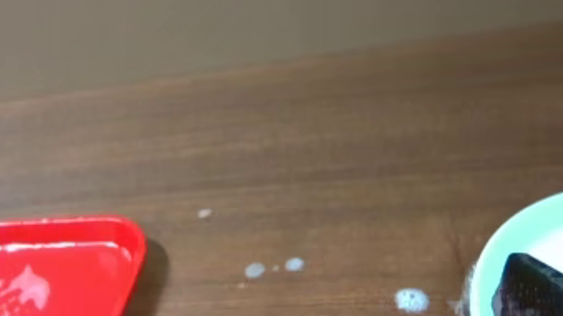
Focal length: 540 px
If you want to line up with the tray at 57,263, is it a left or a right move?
left
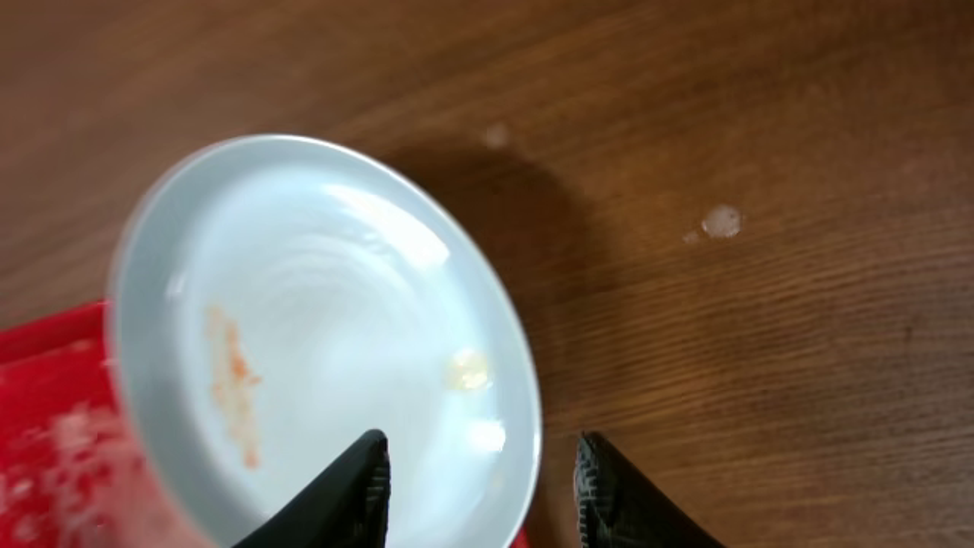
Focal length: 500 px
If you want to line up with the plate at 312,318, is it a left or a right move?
left
